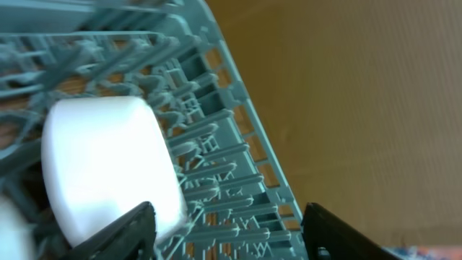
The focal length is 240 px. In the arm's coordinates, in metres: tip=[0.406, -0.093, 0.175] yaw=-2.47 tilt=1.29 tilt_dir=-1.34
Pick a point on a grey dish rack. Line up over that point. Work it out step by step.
Grey dish rack: at (166, 65)
Spot straight below the gripper: (43, 248)
Error right in the picture ≈ 0.051 m
Error up in the picture ≈ 0.246 m
Picture right, in the arm's axes = (cos(yaw), sin(yaw)) = (cos(-2.47), sin(-2.47)) = (-0.783, -0.622)
Picture up, in the arm's axes = (-sin(yaw), cos(yaw)) = (0.622, -0.783)
Move = error right × picture right + error up × picture up = 0.051 × (-0.783, -0.622) + 0.246 × (0.622, -0.783) = (0.113, -0.224) m
Target = tip + move = (0.406, -0.093) + (0.113, -0.224) = (0.519, -0.317) m
Distance to move = √(0.113² + (-0.224)²) = 0.251 m
Lined up before moving (within 0.02 m)? 0.251 ≥ 0.02, so no
